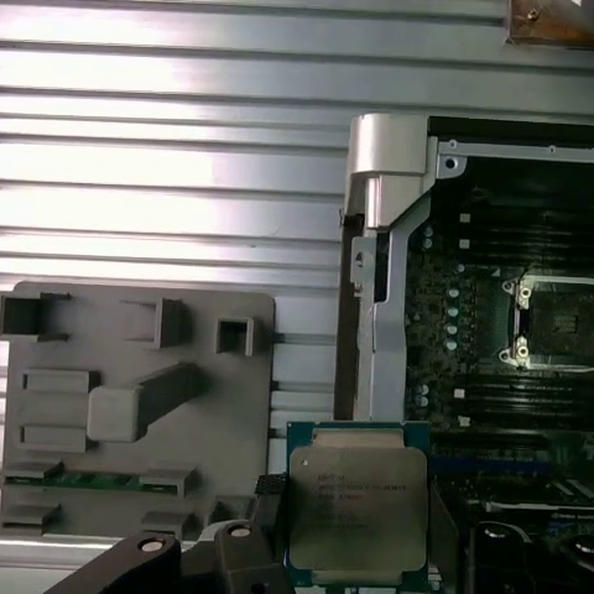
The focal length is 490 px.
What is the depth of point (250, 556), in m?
0.098
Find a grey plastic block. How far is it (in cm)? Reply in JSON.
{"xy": [194, 401], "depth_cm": 40.4}
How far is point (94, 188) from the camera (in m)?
0.415
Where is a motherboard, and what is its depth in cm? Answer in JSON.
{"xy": [566, 306], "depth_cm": 38.7}
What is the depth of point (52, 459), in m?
0.401
